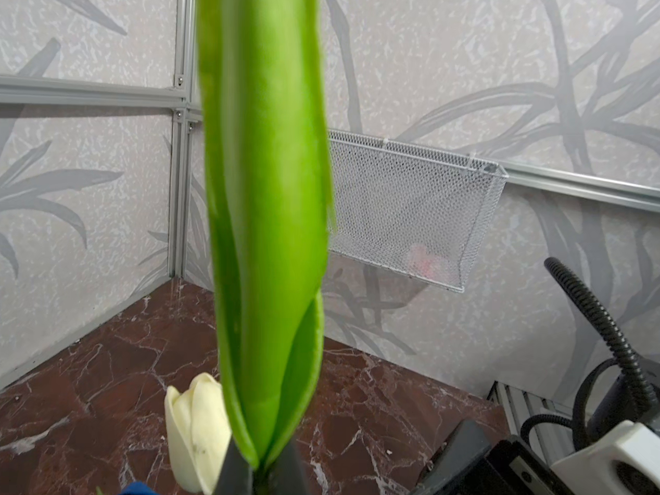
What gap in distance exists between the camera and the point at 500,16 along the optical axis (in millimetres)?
573

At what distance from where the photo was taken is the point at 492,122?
617mm

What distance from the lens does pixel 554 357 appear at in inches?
27.97

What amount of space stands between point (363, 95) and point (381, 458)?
0.547 meters

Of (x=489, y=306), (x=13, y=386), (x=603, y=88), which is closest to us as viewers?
(x=13, y=386)

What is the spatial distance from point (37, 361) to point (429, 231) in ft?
2.281

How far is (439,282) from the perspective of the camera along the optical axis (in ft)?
1.946

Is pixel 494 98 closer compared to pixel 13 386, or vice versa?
pixel 13 386

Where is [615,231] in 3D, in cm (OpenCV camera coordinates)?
(42.7, -2.4, 62.9)

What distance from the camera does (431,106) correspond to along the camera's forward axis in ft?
2.060

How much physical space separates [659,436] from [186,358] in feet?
1.830

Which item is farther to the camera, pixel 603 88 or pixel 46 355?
pixel 603 88

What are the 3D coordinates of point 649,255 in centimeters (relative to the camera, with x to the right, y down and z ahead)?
(47.1, 0.9, 63.0)

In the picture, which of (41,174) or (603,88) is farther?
(603,88)

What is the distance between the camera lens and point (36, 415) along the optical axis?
16.19 inches

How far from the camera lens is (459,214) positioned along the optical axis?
634 mm

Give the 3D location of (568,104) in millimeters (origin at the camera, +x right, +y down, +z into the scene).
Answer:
(345, -200, 590)

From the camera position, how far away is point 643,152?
59.1 cm

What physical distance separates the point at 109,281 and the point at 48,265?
14.7cm

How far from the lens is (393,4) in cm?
59.3

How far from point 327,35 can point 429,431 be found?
64.2 cm

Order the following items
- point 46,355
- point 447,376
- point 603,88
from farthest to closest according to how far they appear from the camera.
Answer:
point 447,376
point 603,88
point 46,355

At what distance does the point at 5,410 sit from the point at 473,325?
770mm
